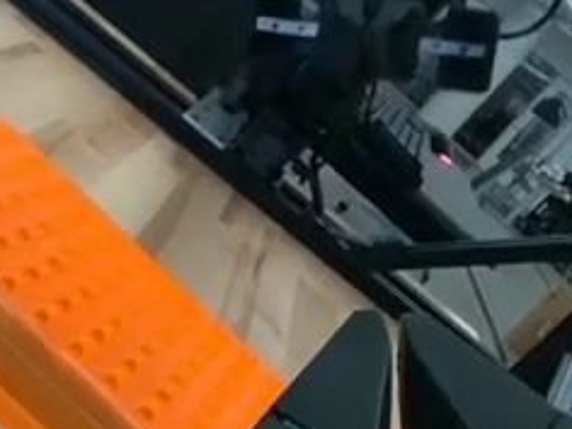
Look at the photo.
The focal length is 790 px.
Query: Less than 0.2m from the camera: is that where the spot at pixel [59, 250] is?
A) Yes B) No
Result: B)
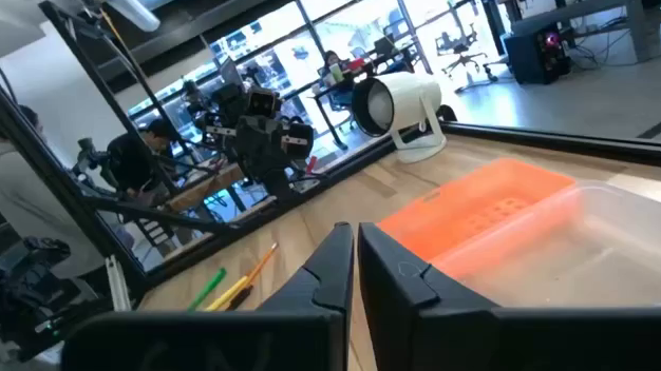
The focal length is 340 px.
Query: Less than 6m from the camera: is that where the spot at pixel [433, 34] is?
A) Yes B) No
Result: A)
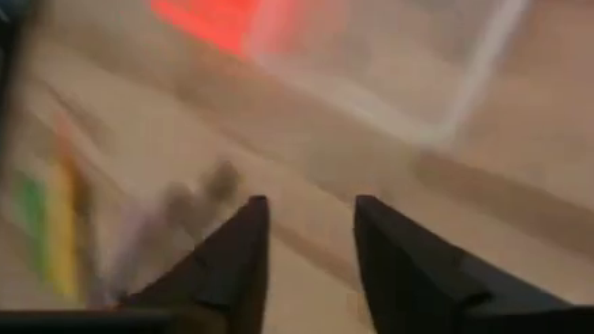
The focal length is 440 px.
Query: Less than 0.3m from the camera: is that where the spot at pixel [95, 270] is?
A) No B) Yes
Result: A)
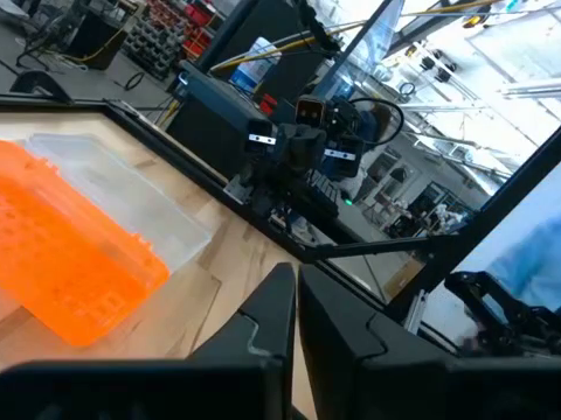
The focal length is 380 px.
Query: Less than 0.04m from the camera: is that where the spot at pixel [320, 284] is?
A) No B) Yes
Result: A)
